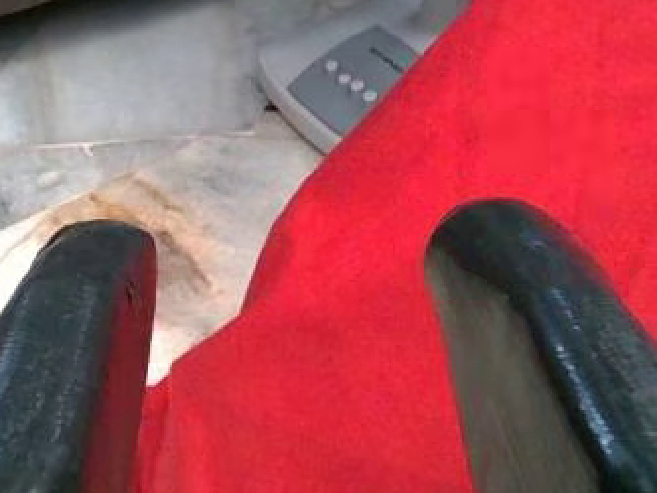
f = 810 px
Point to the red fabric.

(628,89)

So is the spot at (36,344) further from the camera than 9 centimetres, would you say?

No.

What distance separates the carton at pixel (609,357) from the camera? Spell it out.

No carton in view.

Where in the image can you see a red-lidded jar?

Not in this picture.

